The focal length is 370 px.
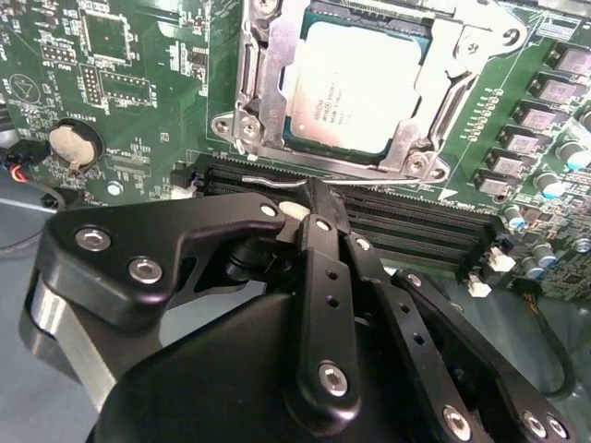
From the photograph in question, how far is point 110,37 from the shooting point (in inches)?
5.36

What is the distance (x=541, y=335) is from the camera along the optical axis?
0.184 meters

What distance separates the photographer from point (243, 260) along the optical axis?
0.107m

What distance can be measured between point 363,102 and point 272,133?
37 millimetres

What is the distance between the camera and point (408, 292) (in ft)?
0.368

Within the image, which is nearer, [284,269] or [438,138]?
[284,269]

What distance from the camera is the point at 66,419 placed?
122 mm

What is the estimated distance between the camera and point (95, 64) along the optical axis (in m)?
0.144

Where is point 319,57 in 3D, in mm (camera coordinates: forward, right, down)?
(126, 9, -56)

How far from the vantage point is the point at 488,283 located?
17.6cm

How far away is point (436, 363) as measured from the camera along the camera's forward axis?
79 mm

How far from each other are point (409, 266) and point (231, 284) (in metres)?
0.120

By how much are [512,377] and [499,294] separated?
13.0 centimetres

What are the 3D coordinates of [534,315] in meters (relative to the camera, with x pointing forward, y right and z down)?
(0.186, 0.123, 0.049)

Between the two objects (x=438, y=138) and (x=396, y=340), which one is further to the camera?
(x=438, y=138)

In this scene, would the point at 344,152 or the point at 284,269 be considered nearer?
the point at 284,269

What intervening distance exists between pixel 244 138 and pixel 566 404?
0.183 meters

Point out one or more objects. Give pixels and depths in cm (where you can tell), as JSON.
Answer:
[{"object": "thin wire lever", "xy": [277, 185]}, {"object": "socket", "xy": [250, 102], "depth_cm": 14.2}]
